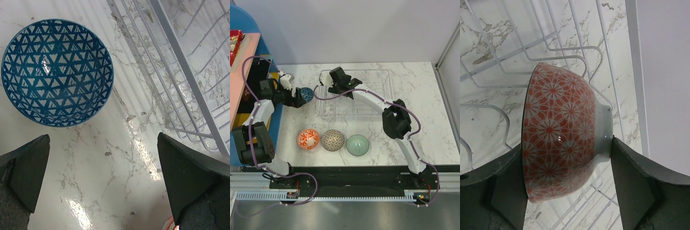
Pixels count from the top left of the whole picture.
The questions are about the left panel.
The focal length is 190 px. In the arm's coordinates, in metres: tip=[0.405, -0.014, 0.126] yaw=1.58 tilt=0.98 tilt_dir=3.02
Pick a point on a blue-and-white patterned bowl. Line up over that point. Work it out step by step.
Blue-and-white patterned bowl: at (58, 72)
Where the gripper would land: (87, 136)
Error right in the picture ≈ -0.041 m
Error up in the picture ≈ 0.084 m
Picture right, in the arm's axes = (cos(yaw), sin(yaw)) = (cos(1.58), sin(1.58)) = (-0.009, 1.000)
Picture up, in the arm's axes = (-sin(yaw), cos(yaw)) = (-1.000, -0.009)
Move = error right × picture right + error up × picture up = -0.041 × (-0.009, 1.000) + 0.084 × (-1.000, -0.009) = (-0.084, -0.042) m
Goal = tip + move = (0.405, -0.014) + (-0.084, -0.042) = (0.321, -0.056) m
Length of the move = √((-0.084)² + (-0.042)²) = 0.094 m
Lined up before moving (within 0.02 m)? 0.094 ≥ 0.02, so no
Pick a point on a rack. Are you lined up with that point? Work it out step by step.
Rack: at (188, 72)
Where the gripper would land: (87, 136)
Error right in the picture ≈ 0.081 m
Error up in the picture ≈ 0.060 m
Picture right, in the arm's axes = (cos(yaw), sin(yaw)) = (cos(1.58), sin(1.58)) = (-0.009, 1.000)
Picture up, in the arm's axes = (-sin(yaw), cos(yaw)) = (-1.000, -0.009)
Move = error right × picture right + error up × picture up = 0.081 × (-0.009, 1.000) + 0.060 × (-1.000, -0.009) = (-0.061, 0.080) m
Goal = tip + move = (0.405, -0.014) + (-0.061, 0.080) = (0.344, 0.066) m
Length of the move = √((-0.061)² + 0.080²) = 0.101 m
Lined up (within 0.02 m)? 0.101 ≥ 0.02, so no
